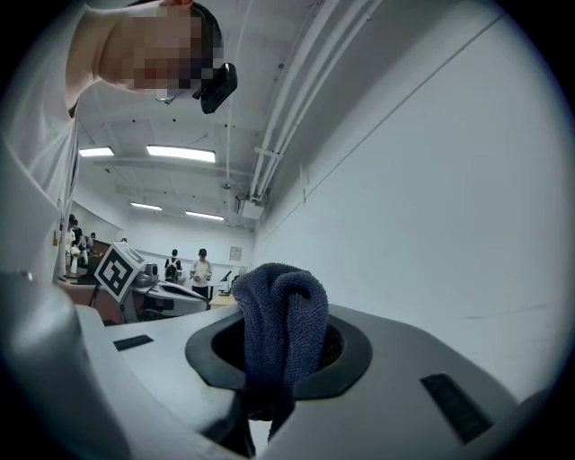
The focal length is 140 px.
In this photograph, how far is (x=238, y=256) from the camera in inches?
191.94

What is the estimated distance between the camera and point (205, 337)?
0.05m

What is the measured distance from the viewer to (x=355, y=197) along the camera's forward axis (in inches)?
33.40

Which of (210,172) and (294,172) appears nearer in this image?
(294,172)

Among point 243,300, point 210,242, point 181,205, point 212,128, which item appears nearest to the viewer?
point 243,300

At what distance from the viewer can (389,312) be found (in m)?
0.49

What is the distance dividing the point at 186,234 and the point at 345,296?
17.420 ft

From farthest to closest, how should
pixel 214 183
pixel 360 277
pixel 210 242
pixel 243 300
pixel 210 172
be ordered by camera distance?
pixel 210 242 > pixel 214 183 > pixel 210 172 > pixel 360 277 > pixel 243 300

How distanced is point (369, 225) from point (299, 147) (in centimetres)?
176.3

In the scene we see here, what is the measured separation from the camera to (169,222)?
13.553 ft

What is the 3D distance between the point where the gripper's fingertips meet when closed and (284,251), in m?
1.92

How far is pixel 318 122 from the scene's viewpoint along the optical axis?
1458mm

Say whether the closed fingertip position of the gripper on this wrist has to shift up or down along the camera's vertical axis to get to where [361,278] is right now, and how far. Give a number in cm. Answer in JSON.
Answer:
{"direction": "down", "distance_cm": 24.0}

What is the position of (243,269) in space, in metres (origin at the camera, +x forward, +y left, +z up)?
(4.406, 1.450, -1.381)

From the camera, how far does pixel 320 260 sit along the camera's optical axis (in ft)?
3.73

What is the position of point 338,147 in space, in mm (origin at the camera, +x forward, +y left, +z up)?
(1067, -470, 722)

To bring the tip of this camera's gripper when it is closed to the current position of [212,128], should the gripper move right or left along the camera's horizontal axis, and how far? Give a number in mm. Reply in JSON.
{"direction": "left", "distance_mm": 1285}

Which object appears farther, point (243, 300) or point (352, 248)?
point (352, 248)

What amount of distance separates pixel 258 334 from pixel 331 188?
1.20 meters

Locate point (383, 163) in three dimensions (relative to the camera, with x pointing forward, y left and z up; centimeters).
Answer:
(64.4, -56.5, 38.0)

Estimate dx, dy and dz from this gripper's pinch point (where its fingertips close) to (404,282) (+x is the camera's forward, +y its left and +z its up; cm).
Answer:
(35.6, -53.2, -18.6)

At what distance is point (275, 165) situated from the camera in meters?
1.84

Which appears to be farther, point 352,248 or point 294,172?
point 294,172

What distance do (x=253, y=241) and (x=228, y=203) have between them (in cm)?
223.0

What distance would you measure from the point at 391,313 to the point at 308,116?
2453mm

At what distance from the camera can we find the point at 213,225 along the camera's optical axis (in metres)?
4.73

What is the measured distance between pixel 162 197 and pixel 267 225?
12.141ft
